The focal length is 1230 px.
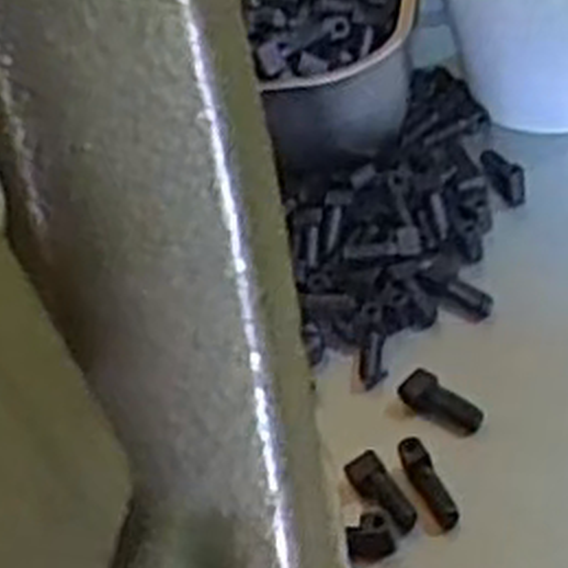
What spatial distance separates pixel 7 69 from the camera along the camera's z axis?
0.489 ft

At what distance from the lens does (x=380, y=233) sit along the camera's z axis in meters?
0.54

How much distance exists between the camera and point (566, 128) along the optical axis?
56.9 centimetres

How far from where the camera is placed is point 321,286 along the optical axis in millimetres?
518

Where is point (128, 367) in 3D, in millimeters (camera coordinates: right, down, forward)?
(-19, 10, 155)

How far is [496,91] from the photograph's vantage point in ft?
1.89

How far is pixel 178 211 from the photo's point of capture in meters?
0.15

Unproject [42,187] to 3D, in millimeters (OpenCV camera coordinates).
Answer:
(-29, -12, 153)

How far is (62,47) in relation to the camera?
14.7 centimetres

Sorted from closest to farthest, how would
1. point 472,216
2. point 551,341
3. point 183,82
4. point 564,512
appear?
point 183,82
point 564,512
point 551,341
point 472,216

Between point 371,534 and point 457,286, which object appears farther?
point 457,286

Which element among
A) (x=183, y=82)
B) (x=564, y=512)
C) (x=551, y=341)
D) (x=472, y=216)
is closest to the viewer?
(x=183, y=82)

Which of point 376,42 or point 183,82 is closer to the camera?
point 183,82

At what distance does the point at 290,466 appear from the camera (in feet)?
0.50

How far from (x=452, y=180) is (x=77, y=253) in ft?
1.36

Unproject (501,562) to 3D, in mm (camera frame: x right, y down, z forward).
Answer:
(74, 95, 415)

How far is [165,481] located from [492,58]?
1.444ft

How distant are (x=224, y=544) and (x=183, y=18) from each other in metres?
0.06

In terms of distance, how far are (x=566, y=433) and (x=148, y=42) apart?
335 mm

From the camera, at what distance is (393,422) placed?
18.52 inches

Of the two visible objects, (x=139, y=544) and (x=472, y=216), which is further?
(x=472, y=216)

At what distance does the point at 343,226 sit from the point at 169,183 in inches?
15.55

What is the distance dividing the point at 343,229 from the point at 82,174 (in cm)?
39.3
